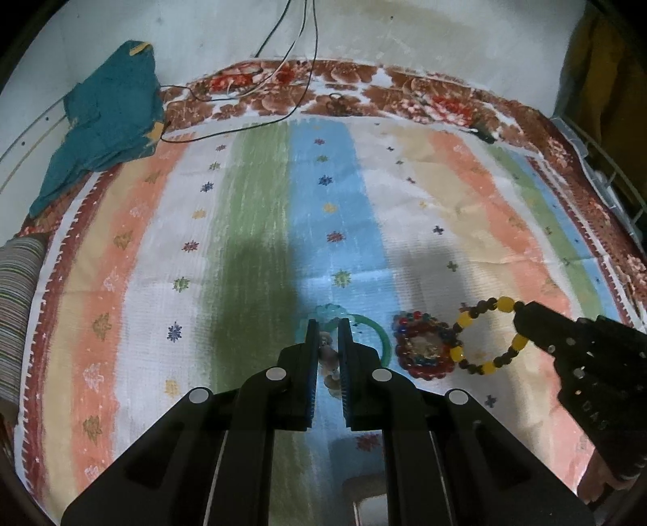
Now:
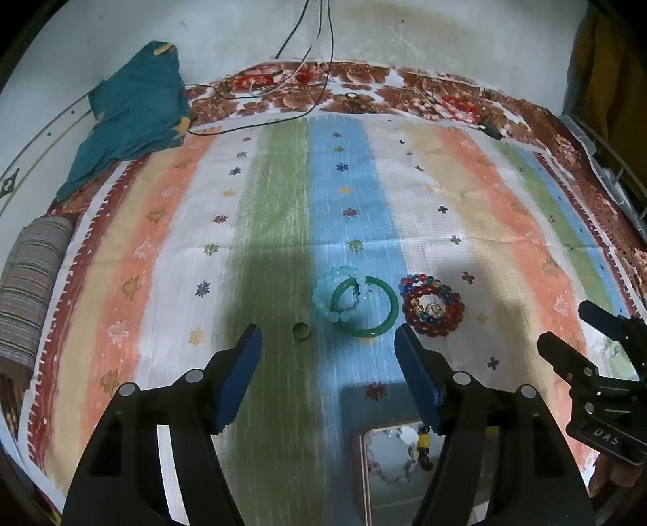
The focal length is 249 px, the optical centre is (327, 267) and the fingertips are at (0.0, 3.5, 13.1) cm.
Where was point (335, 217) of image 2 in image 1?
[319, 242]
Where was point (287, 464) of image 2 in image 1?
[281, 517]
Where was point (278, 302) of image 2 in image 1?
[257, 348]
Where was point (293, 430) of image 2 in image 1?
[283, 486]
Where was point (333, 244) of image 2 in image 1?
[316, 277]
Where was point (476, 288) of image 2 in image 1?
[475, 321]
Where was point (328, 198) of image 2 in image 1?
[310, 218]
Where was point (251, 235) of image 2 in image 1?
[224, 266]
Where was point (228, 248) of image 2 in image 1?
[199, 283]
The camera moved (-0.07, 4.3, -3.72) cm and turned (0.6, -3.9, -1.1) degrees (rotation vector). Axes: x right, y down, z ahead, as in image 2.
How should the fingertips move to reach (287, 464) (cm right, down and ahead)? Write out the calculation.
In image 1: (281, 517)
Lens distortion: too large to triangulate
Depth by eye ~ 16.9 cm
Right of the camera ~ -3.6 cm
Down from the camera ~ 17.7 cm
From the fingertips = (right, down, depth) - fingertips = (-3.6, 17.7, 16.9) - (0.0, 3.5, 13.1) = (-3.6, 14.2, 3.8) cm
Between the fingers? no
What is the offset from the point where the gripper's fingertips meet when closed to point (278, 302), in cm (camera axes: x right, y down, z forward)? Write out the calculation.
In image 1: (257, 348)
Lens distortion: too large to triangulate
Depth by eye ~ 26.8 cm
Right of the camera = (x - centre x) * depth / focal length = (278 - 327) * 26.8 / 249 = -5.3 cm
Down from the camera = (y - centre y) * depth / focal length = (302 - 267) * 26.8 / 249 = 3.8 cm
From the fingertips = (right, down, depth) - fingertips = (-5.3, 3.8, 26.8) - (0.0, 3.5, 13.1) = (-5.3, 0.3, 13.7) cm
Between the fingers? no
